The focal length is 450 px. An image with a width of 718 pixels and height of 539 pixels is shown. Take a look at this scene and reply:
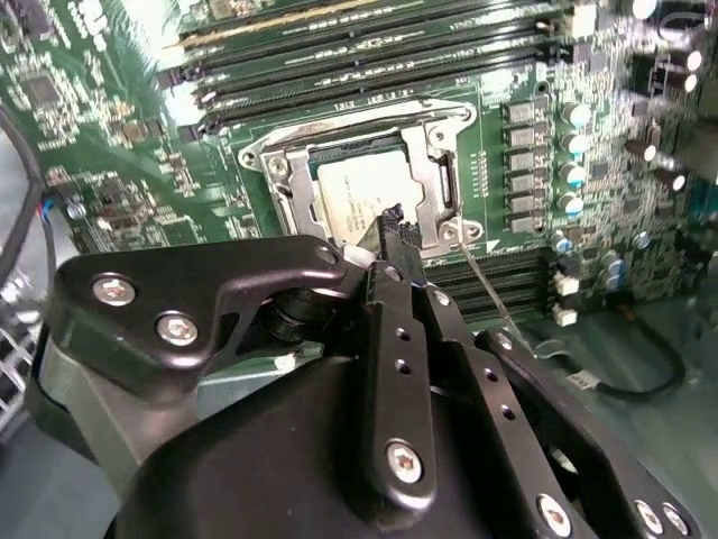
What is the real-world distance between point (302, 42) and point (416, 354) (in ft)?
0.438

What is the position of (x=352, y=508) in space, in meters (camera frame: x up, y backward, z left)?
(-0.034, -0.061, 0.001)

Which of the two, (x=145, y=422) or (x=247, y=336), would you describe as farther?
(x=247, y=336)

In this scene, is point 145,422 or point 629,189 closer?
point 145,422

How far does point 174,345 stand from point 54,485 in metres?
0.218

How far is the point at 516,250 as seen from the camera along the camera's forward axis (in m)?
0.221

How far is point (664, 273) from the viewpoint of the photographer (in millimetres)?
228

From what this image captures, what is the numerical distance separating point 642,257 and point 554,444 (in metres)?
0.166

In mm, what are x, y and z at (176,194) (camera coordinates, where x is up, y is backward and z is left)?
(33, -204, 83)

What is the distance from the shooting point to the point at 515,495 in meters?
0.066

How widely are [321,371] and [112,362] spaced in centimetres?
3.5

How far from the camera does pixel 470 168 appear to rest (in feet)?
0.649

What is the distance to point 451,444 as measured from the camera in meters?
0.081

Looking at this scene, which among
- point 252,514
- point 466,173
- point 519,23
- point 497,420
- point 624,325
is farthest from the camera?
point 624,325

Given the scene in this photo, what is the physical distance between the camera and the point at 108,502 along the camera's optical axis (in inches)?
8.05

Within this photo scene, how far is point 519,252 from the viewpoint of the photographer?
0.221 metres

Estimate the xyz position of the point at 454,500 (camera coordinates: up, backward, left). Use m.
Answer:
(-0.037, -0.070, -0.015)

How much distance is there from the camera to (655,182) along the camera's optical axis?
0.663 ft

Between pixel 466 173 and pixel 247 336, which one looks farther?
pixel 466 173

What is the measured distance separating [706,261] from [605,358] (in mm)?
62

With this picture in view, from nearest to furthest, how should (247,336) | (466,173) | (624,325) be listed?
1. (247,336)
2. (466,173)
3. (624,325)

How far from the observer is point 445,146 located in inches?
7.39

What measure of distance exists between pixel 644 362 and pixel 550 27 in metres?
0.156
